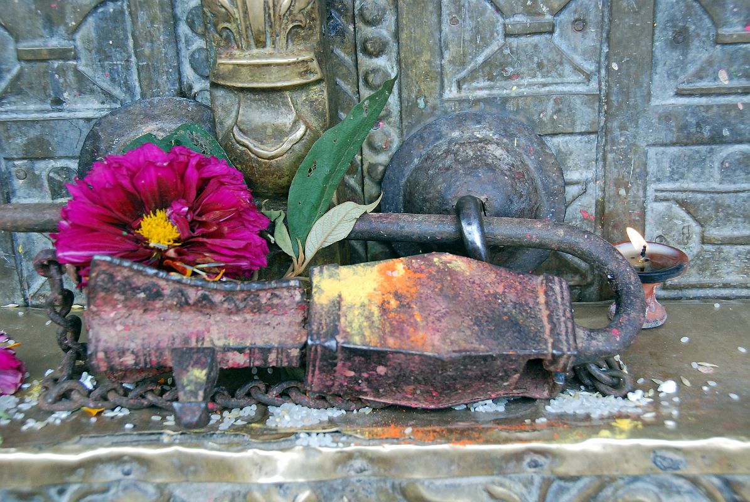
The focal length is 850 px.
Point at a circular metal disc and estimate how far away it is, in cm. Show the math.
Pixel: (476, 173)
Edge pixels: (389, 164), (563, 191)
Size in the image = sqrt((563 - 389)^2 + (191 - 164)^2) = 176 px
Real size ≈ 9.0 cm
Distance = focal length * real size / size in the image = 850 * 9.0 / 176 = 43.5 cm
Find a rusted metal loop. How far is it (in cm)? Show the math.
Pixel: (541, 240)
Edge pixels: (363, 215), (644, 305)
Size in the image = sqrt((644 - 363)^2 + (305 - 215)^2) = 295 px
Real size ≈ 12.7 cm
Distance = focal length * real size / size in the image = 850 * 12.7 / 295 = 36.6 cm
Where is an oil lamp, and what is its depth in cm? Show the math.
Pixel: (652, 271)
Edge pixels: (637, 230), (658, 325)
Size in the image = sqrt((658 - 637)^2 + (325 - 230)^2) = 97 px
Real size ≈ 4.6 cm
Distance = focal length * real size / size in the image = 850 * 4.6 / 97 = 40.3 cm
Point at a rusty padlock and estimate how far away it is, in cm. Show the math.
Pixel: (368, 322)
Edge pixels: (90, 334), (641, 311)
Size in the image = sqrt((641 - 90)^2 + (334 - 311)^2) = 551 px
Real size ≈ 21.3 cm
Distance = focal length * real size / size in the image = 850 * 21.3 / 551 = 32.9 cm
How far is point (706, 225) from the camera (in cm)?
44.4
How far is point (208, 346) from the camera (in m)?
0.33
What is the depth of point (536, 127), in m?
0.44
